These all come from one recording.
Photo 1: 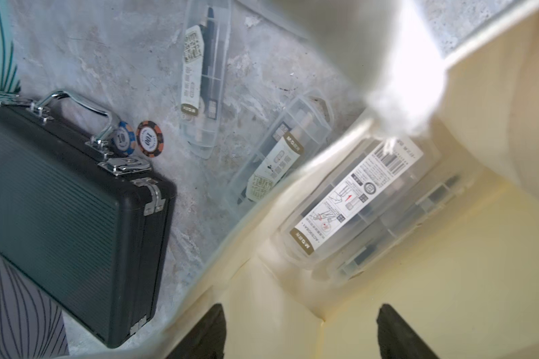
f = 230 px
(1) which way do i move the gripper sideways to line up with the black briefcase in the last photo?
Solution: Left
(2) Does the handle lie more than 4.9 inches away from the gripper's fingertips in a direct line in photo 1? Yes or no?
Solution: Yes
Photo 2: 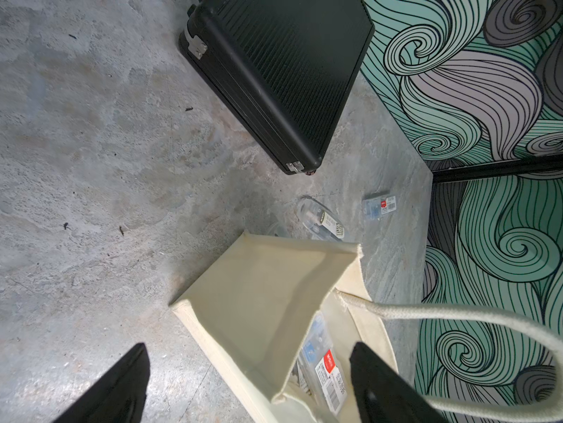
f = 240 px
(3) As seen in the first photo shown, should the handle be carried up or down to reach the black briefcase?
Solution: Down
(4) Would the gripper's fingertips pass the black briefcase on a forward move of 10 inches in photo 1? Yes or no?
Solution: Yes
